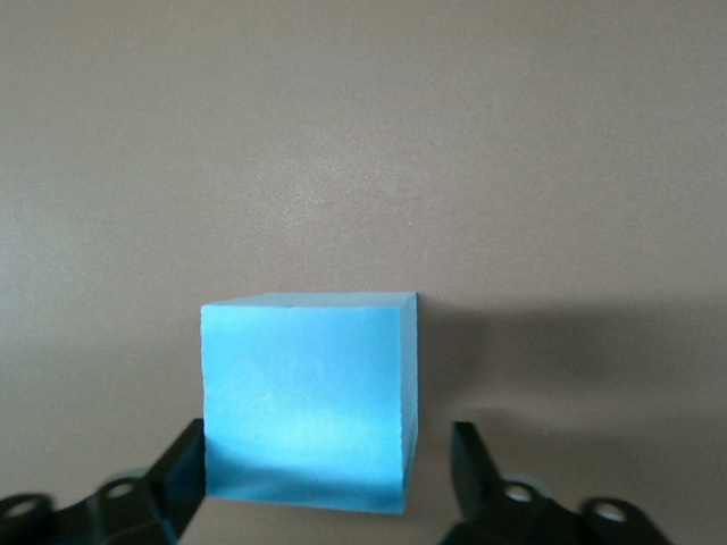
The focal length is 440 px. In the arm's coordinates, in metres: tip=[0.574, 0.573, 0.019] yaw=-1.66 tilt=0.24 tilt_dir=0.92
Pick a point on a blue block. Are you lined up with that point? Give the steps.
Blue block: at (307, 393)
Spot straight below the gripper: (337, 434)
Error right in the image ≈ 0.003 m
Error up in the image ≈ 0.026 m
Image right, in the arm's axes = (cos(yaw), sin(yaw)) = (cos(-1.66), sin(-1.66)) = (-0.089, -0.996)
Image up, in the arm's axes = (-sin(yaw), cos(yaw)) = (0.996, -0.089)
Move = error right × image right + error up × image up = 0.003 × (-0.089, -0.996) + 0.026 × (0.996, -0.089) = (0.026, -0.005) m
New position = tip + move = (0.574, 0.573) + (0.026, -0.005) = (0.600, 0.568) m
Distance to move = √(0.026² + (-0.005)²) = 0.026 m
Lined up (within 0.02 m)? 0.026 ≥ 0.02, so no
